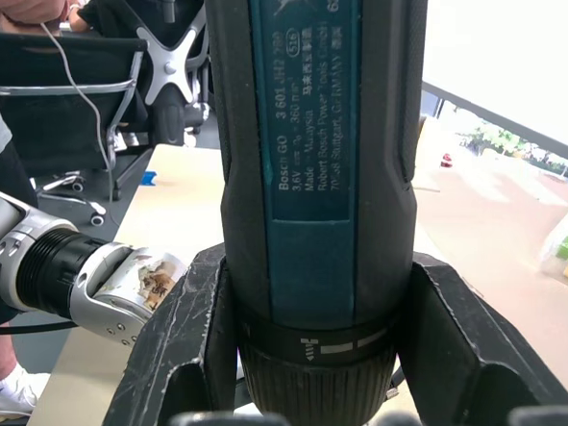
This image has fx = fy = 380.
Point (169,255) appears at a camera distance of 0.241 metres.
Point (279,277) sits 0.067 metres from the camera.
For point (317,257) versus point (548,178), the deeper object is point (548,178).
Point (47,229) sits 0.246 metres from the camera.
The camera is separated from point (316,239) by 0.064 metres.
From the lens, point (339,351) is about 0.072 metres away.
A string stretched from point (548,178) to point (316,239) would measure 1.029 metres.
